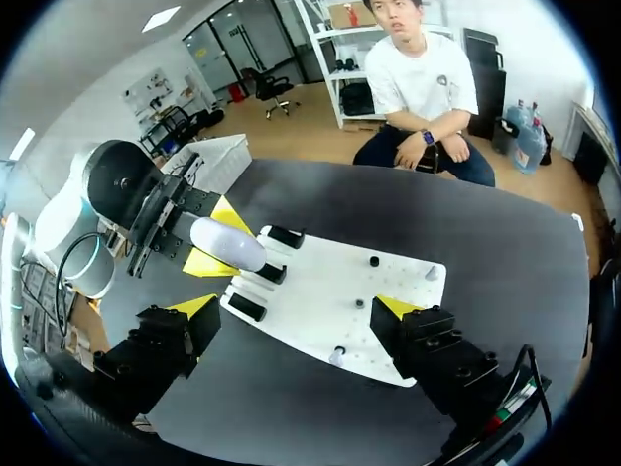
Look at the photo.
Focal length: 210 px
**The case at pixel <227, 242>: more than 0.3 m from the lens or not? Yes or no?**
No.

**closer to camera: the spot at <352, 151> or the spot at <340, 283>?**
spot at <340, 283>

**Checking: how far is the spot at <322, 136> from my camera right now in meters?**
1.91

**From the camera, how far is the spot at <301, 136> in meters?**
2.03

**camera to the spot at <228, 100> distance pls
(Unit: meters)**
3.93

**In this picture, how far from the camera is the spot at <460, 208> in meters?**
0.28

